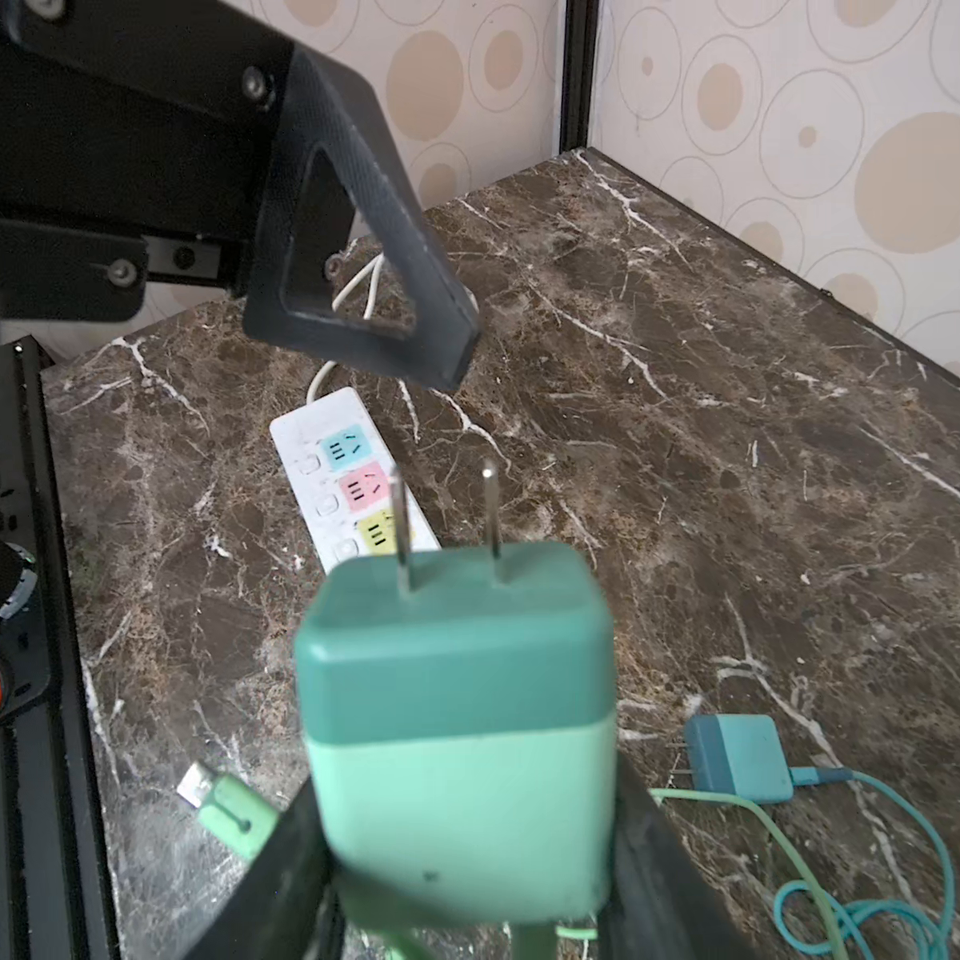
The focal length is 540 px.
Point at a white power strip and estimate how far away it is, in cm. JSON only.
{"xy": [331, 448], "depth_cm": 43.1}
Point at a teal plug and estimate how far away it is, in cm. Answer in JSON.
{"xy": [454, 648], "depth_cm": 6.5}
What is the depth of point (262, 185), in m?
0.142
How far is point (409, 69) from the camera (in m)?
0.621
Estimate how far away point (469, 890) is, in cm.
7.4
